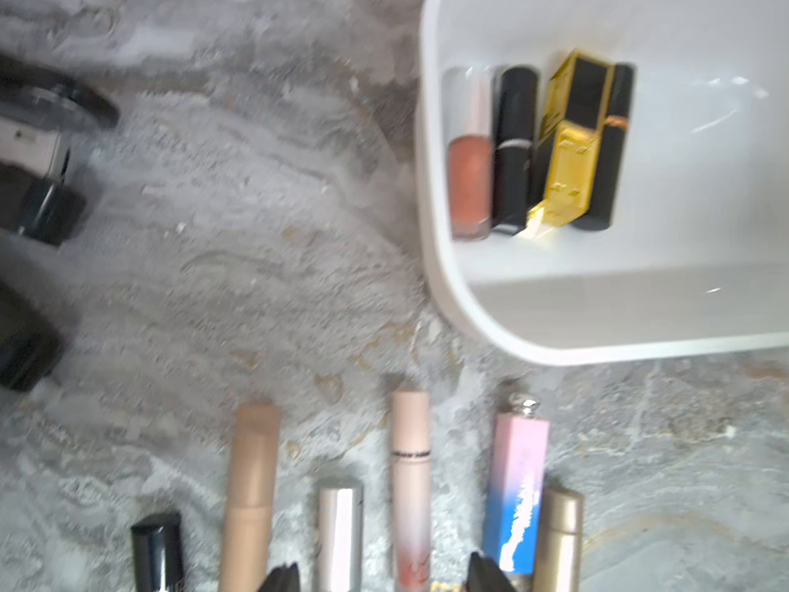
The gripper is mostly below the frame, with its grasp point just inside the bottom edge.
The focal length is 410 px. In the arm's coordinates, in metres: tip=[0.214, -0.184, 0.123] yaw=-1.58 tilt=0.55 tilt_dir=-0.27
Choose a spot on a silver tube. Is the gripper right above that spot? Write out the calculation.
Silver tube: at (338, 546)
Spot straight below the gripper: (348, 469)
Gap right in the picture ~ -0.006 m
Gap up in the picture ~ -0.027 m
Picture right, in the arm's axes = (cos(yaw), sin(yaw)) = (cos(-1.58), sin(-1.58)) = (-0.009, -1.000)
Picture up, in the arm's axes = (-sin(yaw), cos(yaw)) = (1.000, -0.009)
Move = gap right * picture right + gap up * picture up = -0.006 * (-0.009, -1.000) + (-0.027) * (1.000, -0.009) = (-0.027, 0.006) m
Goal = tip + move = (0.214, -0.184) + (-0.027, 0.006) = (0.187, -0.178) m
Length of the move = sqrt((-0.027)**2 + 0.006**2) = 0.028 m
Lined up (within 0.02 m)? 0.028 >= 0.02, so no
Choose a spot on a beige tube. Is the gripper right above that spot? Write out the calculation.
Beige tube: at (256, 441)
Spot straight below the gripper: (348, 469)
Gap right in the picture ~ -0.042 m
Gap up in the picture ~ 0.017 m
Picture right, in the arm's axes = (cos(yaw), sin(yaw)) = (cos(-1.58), sin(-1.58)) = (-0.009, -1.000)
Picture up, in the arm's axes = (-sin(yaw), cos(yaw)) = (1.000, -0.009)
Move = gap right * picture right + gap up * picture up = -0.042 * (-0.009, -1.000) + 0.017 * (1.000, -0.009) = (0.017, 0.042) m
Goal = tip + move = (0.214, -0.184) + (0.017, 0.042) = (0.231, -0.142) m
Length of the move = sqrt(0.017**2 + 0.042**2) = 0.045 m
Lined up (within 0.02 m)? 0.045 >= 0.02, so no
